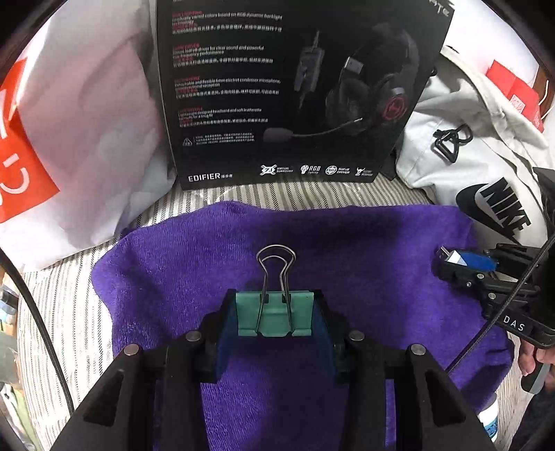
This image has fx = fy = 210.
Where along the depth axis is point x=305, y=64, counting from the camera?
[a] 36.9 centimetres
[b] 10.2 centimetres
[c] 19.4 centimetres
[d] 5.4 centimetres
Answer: [b]
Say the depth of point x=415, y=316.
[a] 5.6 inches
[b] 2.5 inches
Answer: [a]
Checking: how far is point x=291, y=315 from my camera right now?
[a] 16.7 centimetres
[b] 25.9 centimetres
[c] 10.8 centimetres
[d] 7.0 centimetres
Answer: [c]
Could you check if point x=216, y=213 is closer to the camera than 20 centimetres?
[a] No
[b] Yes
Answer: [b]
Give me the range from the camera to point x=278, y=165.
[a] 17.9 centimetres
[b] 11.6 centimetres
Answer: [a]
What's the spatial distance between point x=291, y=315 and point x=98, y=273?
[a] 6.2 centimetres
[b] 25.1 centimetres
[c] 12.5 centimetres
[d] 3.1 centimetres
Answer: [c]
